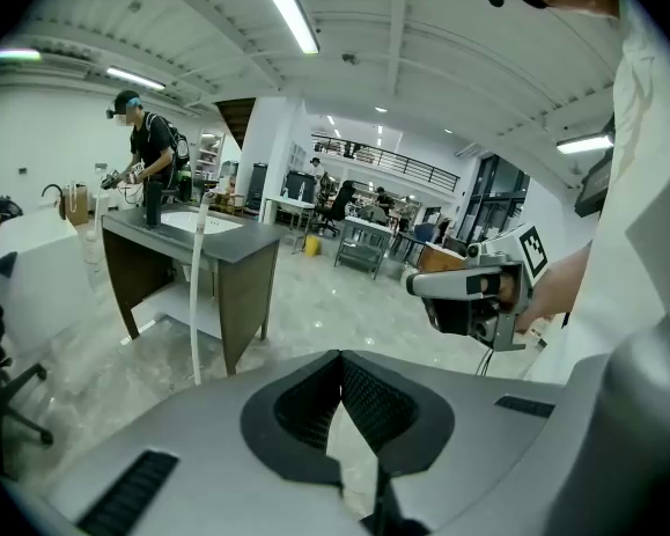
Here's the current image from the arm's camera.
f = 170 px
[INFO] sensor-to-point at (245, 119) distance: 3.07 m
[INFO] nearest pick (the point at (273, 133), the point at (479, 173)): the point at (273, 133)
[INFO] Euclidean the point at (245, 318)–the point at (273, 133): 3.55 m
